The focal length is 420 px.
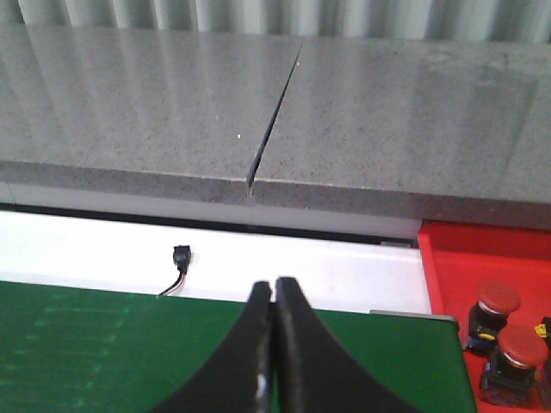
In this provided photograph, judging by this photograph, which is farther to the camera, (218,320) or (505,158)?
(505,158)

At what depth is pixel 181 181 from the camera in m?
0.543

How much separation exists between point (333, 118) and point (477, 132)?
0.209 meters

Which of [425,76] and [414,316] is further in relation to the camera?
[425,76]

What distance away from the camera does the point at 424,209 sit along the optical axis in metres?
0.516

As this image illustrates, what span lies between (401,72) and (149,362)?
2.273ft

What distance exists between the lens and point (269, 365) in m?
0.078

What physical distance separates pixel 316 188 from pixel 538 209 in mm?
253

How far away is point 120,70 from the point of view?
2.734 feet

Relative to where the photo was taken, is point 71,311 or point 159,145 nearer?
point 71,311

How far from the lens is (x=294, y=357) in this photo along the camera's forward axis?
0.078 meters

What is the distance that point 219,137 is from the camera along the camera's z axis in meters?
0.616

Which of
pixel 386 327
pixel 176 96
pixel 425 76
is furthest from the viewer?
pixel 425 76

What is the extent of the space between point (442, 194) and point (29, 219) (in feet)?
1.866

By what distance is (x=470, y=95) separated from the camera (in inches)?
28.76

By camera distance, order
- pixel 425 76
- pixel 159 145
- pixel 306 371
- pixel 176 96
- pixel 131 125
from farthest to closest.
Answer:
pixel 425 76 → pixel 176 96 → pixel 131 125 → pixel 159 145 → pixel 306 371

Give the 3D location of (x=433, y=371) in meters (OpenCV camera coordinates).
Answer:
(0.130, 0.141, 0.346)

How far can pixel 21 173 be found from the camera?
58.4 cm

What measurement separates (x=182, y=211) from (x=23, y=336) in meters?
0.256

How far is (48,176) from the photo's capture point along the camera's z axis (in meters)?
0.581

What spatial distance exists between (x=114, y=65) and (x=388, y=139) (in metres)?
0.578

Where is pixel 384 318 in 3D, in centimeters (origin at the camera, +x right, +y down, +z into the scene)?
(10.1, 11.1, 38.6)

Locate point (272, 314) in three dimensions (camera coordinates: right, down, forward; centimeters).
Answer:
(0.0, 2.6, 9.3)
